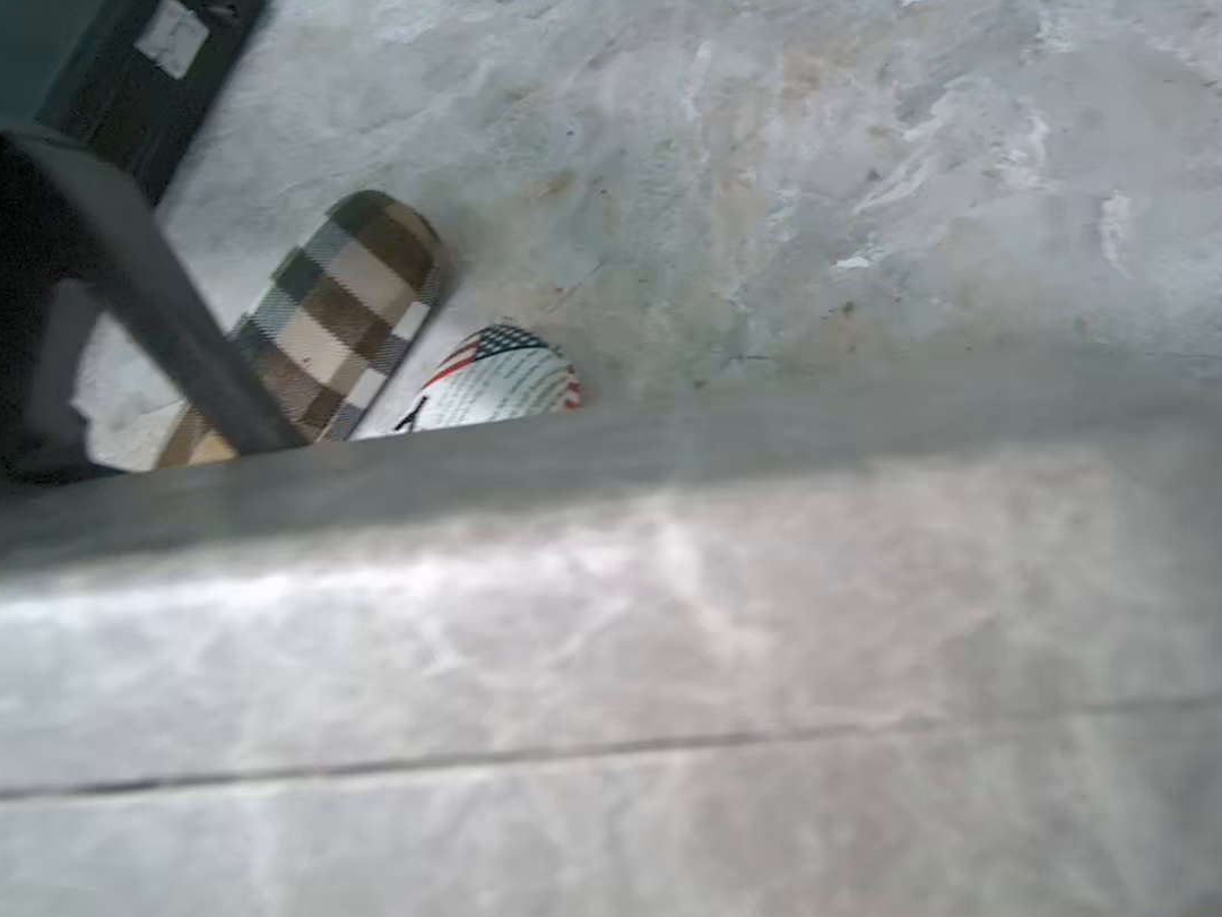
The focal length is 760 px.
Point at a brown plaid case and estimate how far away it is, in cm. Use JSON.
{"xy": [325, 336], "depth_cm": 30.1}
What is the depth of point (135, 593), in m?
0.063
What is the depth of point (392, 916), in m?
0.062
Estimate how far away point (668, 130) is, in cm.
32.2
